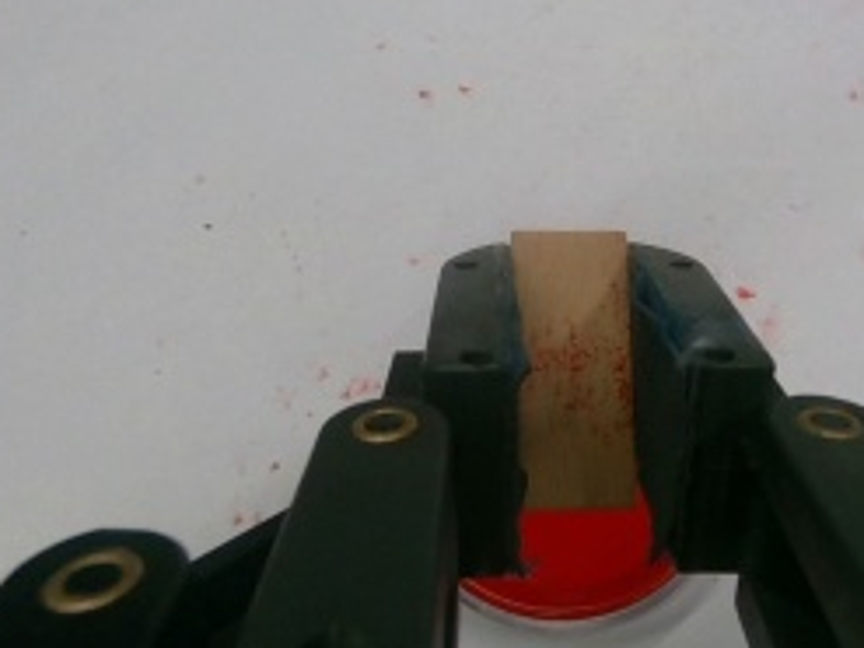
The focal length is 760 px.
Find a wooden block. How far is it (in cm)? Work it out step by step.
Location: (575, 439)
Endpoints: (569, 234), (579, 507)
Apparent span = √((579 - 569)² + (507 - 234)²) = 273 px
Physical span ≈ 3.7 cm
Distance = focal length × physical span / apparent span = 760 × 3.7 / 273 = 10.3 cm
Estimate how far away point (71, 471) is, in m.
0.20
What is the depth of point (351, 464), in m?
0.07
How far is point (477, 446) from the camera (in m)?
0.08
